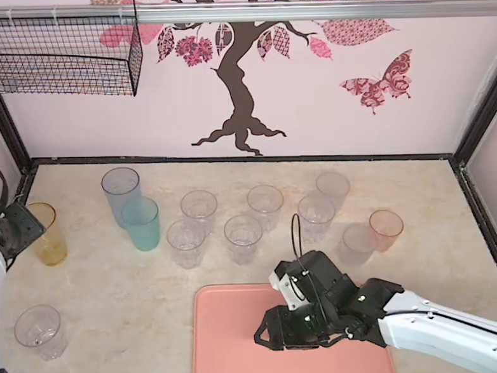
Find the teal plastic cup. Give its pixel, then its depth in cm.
(142, 216), 108.3 cm
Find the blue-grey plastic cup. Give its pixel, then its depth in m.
(121, 185), 1.043 m
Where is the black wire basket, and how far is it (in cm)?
(102, 56), 81.1 cm
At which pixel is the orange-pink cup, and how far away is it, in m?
(386, 225), 1.006 m
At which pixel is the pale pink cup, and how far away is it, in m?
(358, 244), 1.051 m
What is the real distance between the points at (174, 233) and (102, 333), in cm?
25.5
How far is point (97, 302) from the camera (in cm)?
97.4
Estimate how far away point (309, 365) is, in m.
0.887
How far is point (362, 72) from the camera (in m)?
1.094
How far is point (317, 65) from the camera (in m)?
1.077
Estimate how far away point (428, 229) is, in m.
1.099
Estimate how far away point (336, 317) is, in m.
0.641
